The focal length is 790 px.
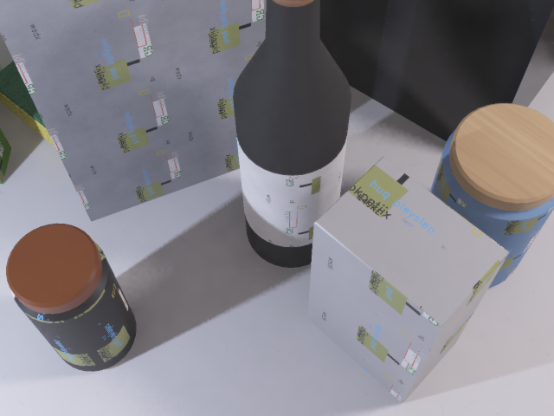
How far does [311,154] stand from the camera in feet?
1.64

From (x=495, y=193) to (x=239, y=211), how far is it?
0.786 ft

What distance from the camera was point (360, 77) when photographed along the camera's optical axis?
717 millimetres

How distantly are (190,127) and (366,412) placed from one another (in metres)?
0.26

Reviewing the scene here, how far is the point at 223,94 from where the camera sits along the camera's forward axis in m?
0.59

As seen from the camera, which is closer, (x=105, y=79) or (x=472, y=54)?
(x=105, y=79)

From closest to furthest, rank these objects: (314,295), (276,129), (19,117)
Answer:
(276,129) < (314,295) < (19,117)

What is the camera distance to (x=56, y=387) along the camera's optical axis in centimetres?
60.5

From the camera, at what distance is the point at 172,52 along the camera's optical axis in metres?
0.53

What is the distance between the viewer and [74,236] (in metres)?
0.51

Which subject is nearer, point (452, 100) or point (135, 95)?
point (135, 95)

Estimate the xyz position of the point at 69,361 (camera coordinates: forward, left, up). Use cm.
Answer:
(59.1, 15.6, -11.6)

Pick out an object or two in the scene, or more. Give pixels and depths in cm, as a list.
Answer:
- jar [72,296]: 49.3 cm

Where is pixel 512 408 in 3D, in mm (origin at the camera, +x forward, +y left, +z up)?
(594, -178, -151)

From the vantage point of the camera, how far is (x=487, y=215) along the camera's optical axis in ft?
1.73

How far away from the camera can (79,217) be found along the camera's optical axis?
674mm

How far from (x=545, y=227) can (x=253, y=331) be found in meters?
0.26

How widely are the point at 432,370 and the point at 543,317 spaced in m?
0.10
